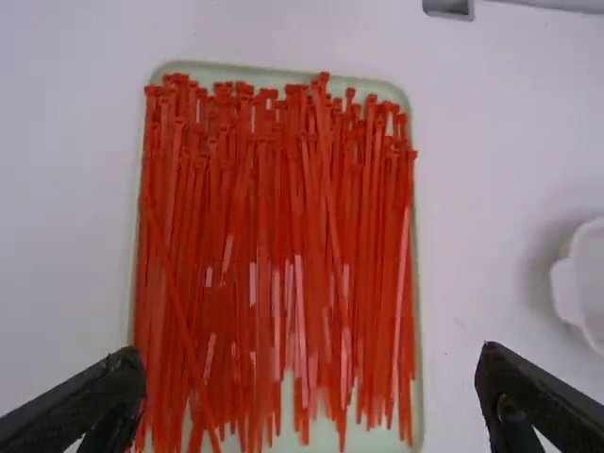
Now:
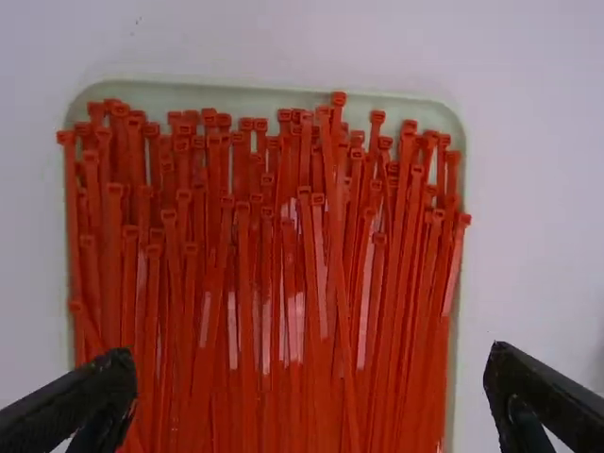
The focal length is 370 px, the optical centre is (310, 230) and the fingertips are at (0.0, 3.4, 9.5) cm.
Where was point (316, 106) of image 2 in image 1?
[310, 81]
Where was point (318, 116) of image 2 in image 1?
[311, 87]
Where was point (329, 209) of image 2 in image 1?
[320, 145]
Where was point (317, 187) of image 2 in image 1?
[311, 132]
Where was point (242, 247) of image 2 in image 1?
[260, 167]
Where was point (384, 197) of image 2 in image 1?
[357, 140]
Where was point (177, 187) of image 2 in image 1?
[219, 124]
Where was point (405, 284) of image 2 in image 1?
[375, 195]
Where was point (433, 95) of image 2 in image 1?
[388, 78]
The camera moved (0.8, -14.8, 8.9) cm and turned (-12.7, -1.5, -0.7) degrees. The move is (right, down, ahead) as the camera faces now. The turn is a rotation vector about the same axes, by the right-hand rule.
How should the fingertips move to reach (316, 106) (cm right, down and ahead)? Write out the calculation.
Same point in image 1: (310, 81)
Lens distortion: small
Without the rotation = (310, 81) rotated by (12.7, 1.5, 0.7) degrees = (323, -26)
Parallax in y = -26 - 106 = -132 px
Pixels from centre = -26 - 230 = -256 px
Depth = (focal length · move down - pixels from centre · move ahead) / parallax = (370 · (-14.8) - (-256) · 8.9) / (-132) = (-5476 - (-2278.4)) / (-132) = -3197.6 / (-132) = 24.2 cm
Right of the camera = (x - centre x) · depth / focal length = (316 - 310) · 24.2 / 370 = 0.4 cm
Down from the camera = (y - centre y) · depth / focal length = (106 - 230) · 24.2 / 370 = -8.1 cm
Offset = (right, down, depth) - fingertips = (0.4, -8.1, 24.2) - (0.0, 3.4, 9.5) = (0.4, -11.5, 14.7) cm
Between the fingers? no
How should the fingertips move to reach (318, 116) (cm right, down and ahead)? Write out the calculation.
Same point in image 1: (311, 87)
Lens distortion: small
Without the rotation = (311, 87) rotated by (12.7, 1.5, 0.7) degrees = (324, -18)
Parallax in y = -18 - 116 = -134 px
Pixels from centre = -18 - 230 = -248 px
Depth = (focal length · move down - pixels from centre · move ahead) / parallax = (370 · (-14.8) - (-248) · 8.9) / (-134) = (-5476 - (-2207.2)) / (-134) = -3268.8 / (-134) = 24.4 cm
Right of the camera = (x - centre x) · depth / focal length = (318 - 310) · 24.4 / 370 = 0.5 cm
Down from the camera = (y - centre y) · depth / focal length = (116 - 230) · 24.4 / 370 = -7.5 cm
Offset = (right, down, depth) - fingertips = (0.5, -7.5, 24.4) - (0.0, 3.4, 9.5) = (0.5, -10.9, 14.9) cm
Between the fingers? no
